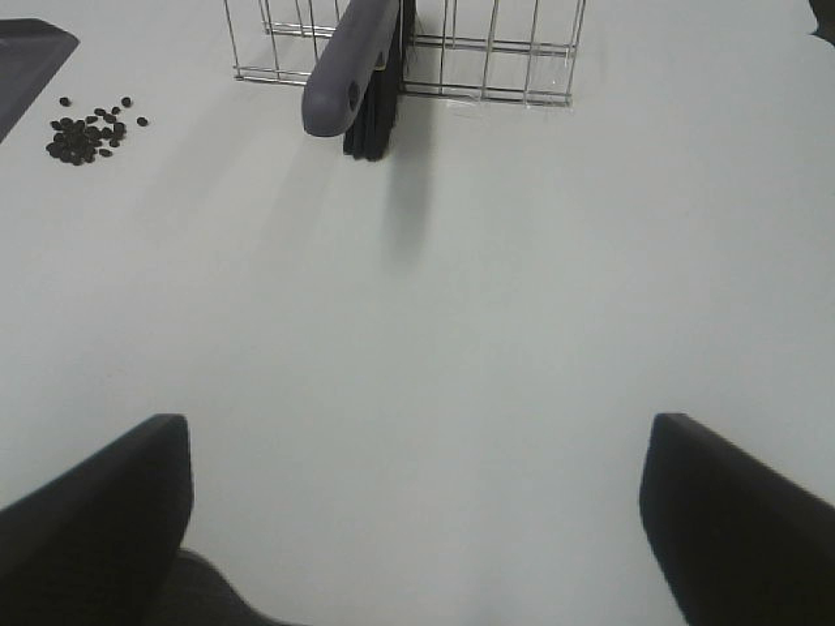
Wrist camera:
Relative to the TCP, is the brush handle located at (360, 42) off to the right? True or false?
false
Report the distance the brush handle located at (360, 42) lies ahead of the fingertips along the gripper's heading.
Something like 12.3 in.
